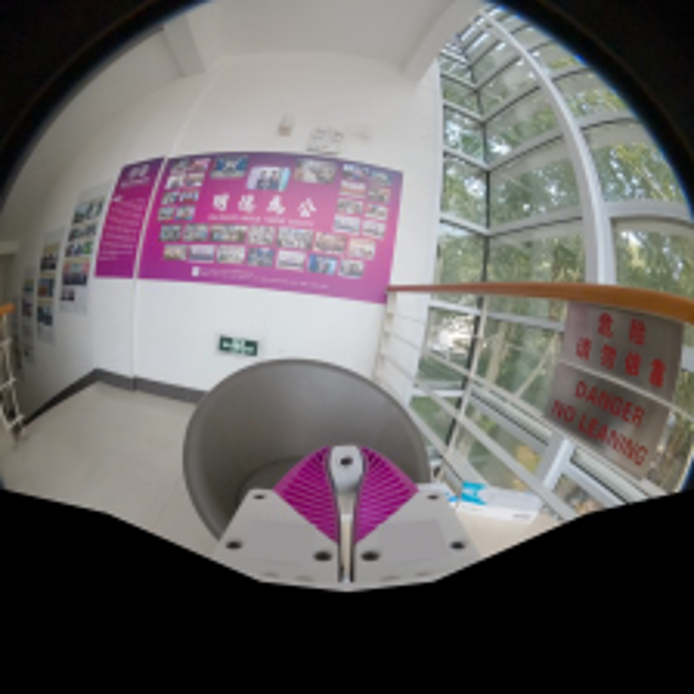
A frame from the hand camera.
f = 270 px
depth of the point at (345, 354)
Roughly 2213 millimetres from the viewpoint.
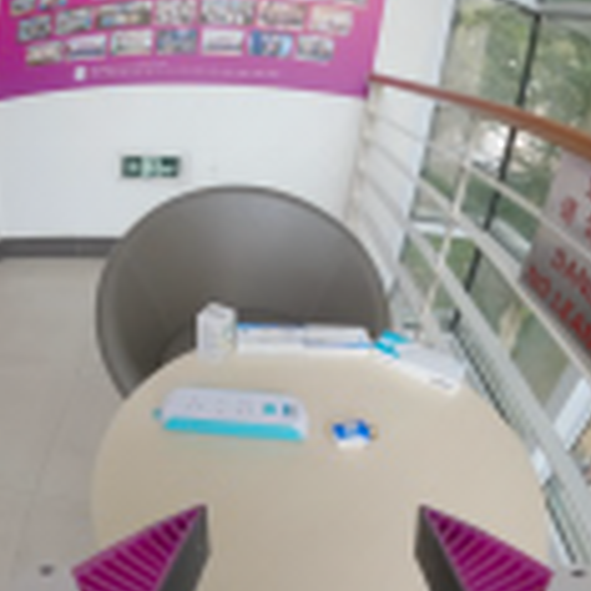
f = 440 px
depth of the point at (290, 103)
Roughly 2225 millimetres from the viewpoint.
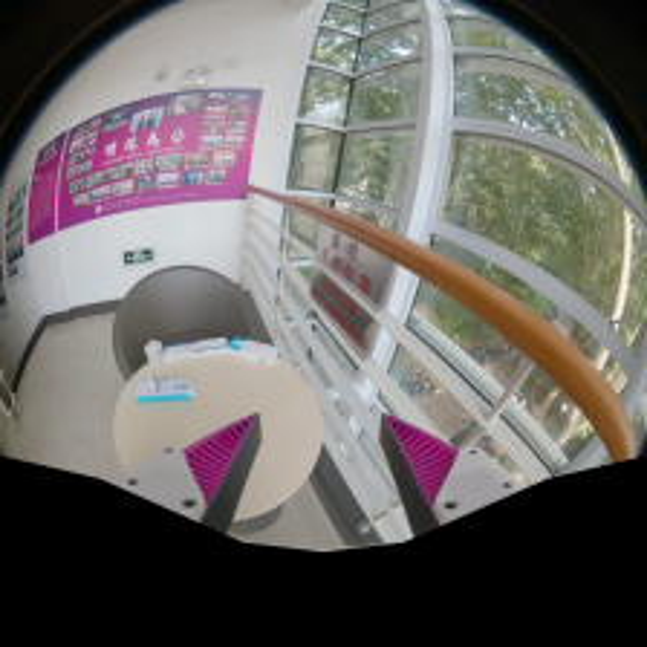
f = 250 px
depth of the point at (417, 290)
Roughly 1839 millimetres from the viewpoint.
